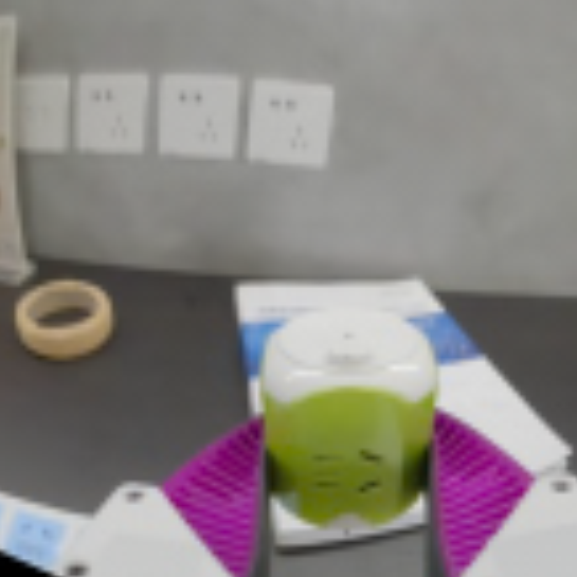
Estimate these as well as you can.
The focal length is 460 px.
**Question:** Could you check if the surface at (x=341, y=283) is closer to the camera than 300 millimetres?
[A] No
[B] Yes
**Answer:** [A]

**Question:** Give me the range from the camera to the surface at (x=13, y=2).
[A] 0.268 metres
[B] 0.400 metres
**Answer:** [B]

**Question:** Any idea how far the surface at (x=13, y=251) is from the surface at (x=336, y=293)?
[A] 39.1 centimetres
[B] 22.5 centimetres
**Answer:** [A]

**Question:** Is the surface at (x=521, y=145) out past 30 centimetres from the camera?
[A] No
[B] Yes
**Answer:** [B]

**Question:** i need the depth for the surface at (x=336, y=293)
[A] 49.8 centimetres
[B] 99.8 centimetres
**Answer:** [A]

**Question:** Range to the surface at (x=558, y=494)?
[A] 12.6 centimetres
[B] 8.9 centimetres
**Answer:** [B]

